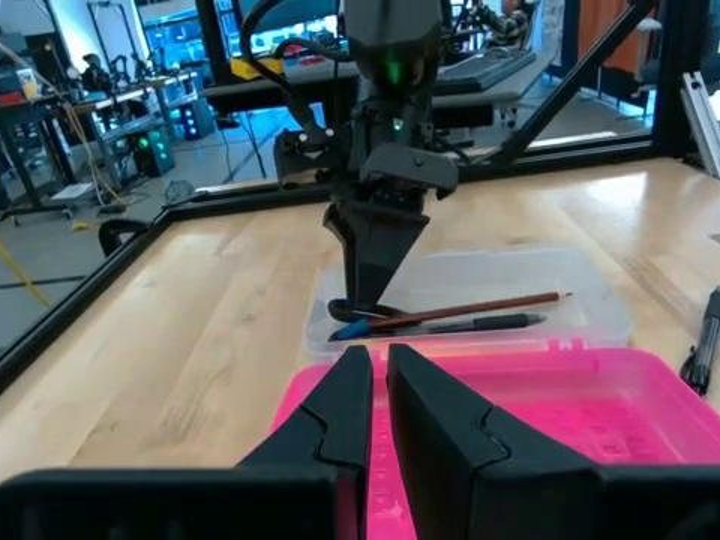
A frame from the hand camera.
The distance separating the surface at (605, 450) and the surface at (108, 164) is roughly 4.37 m.
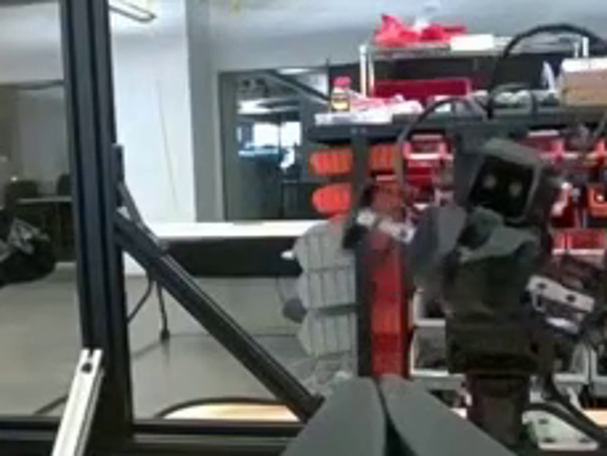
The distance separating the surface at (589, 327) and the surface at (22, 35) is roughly 5.39 m.
